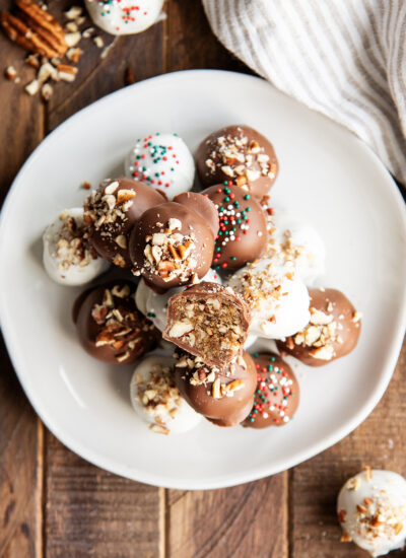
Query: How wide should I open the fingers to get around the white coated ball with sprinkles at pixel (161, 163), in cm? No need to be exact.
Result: 3 cm
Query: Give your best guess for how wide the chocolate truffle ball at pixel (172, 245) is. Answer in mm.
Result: 36 mm
